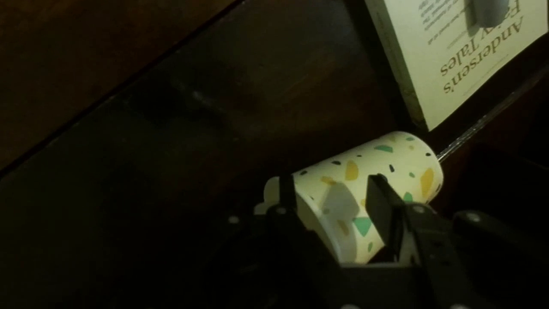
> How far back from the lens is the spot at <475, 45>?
About 238 mm.
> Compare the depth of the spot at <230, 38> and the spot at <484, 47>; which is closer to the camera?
The spot at <230, 38>.
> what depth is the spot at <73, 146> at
About 165 mm.
